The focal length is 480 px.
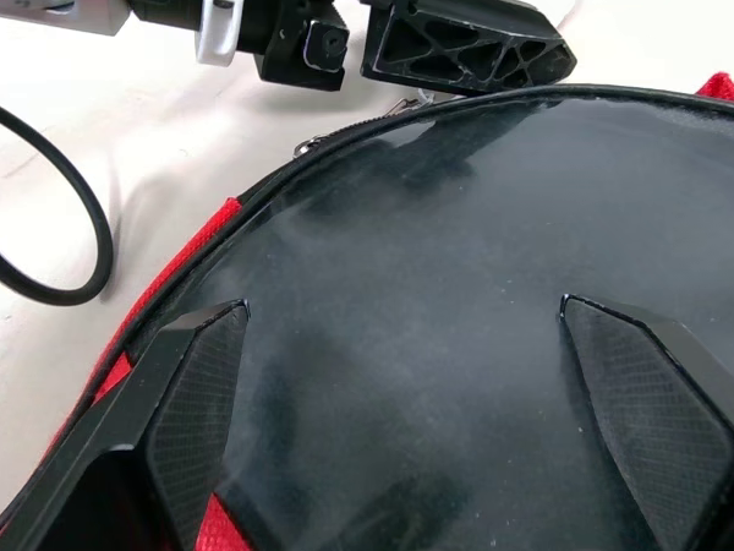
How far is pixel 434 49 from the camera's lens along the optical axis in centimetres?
14.6

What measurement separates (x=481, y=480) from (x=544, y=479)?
0.012 meters

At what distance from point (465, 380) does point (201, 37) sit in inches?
4.72

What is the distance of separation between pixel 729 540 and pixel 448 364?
5.6 cm

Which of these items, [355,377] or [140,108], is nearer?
[355,377]

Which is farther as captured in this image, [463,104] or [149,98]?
[149,98]

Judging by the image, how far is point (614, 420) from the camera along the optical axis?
8.4 centimetres

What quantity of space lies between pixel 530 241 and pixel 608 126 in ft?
0.154

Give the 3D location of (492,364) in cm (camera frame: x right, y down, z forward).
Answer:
(2.8, 2.0, 10.8)

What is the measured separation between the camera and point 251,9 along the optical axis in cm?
13.6

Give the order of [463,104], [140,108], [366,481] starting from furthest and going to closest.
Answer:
[140,108]
[463,104]
[366,481]

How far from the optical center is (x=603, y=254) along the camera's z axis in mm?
119

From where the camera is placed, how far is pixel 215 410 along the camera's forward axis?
0.082 metres

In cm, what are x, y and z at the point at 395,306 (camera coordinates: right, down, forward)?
(0.7, 0.8, 11.7)

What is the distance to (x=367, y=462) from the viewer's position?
0.321 feet

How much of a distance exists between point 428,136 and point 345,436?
0.091 metres

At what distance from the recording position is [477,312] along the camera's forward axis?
115 mm

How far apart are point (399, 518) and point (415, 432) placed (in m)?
0.017

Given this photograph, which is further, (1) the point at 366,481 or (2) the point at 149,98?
(2) the point at 149,98

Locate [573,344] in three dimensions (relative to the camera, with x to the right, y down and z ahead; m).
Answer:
(0.044, 0.015, 0.104)

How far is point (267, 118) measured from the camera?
0.199 m

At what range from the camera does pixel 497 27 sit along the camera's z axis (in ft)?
0.471

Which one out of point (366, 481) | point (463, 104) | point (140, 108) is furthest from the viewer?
point (140, 108)
